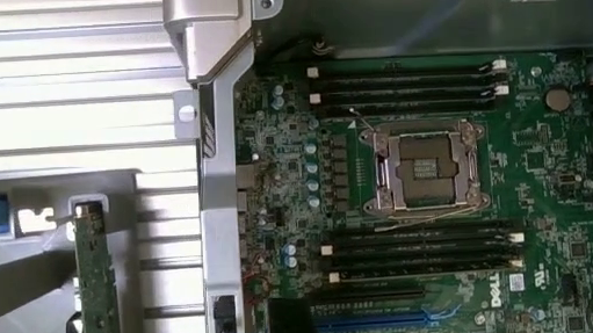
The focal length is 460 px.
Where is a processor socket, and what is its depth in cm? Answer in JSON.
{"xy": [425, 158], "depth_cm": 36.0}
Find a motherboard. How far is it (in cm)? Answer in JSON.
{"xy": [420, 196], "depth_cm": 35.8}
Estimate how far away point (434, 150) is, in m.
0.360
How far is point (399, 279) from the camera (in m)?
0.357
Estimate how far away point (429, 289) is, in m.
0.358
